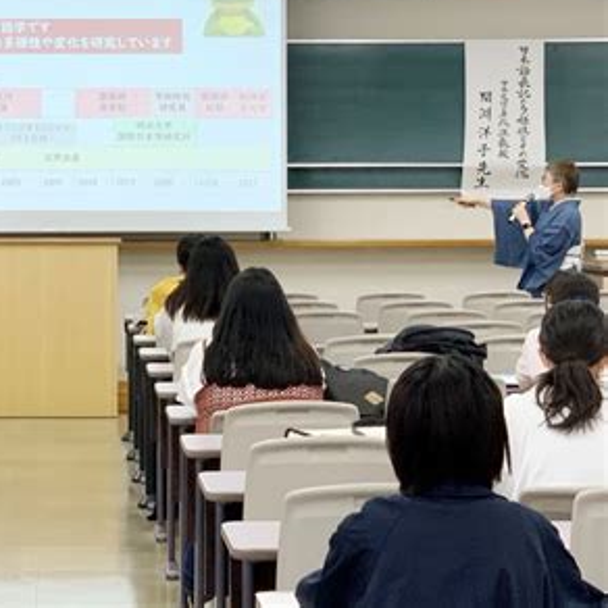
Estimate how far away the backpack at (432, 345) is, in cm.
531.2
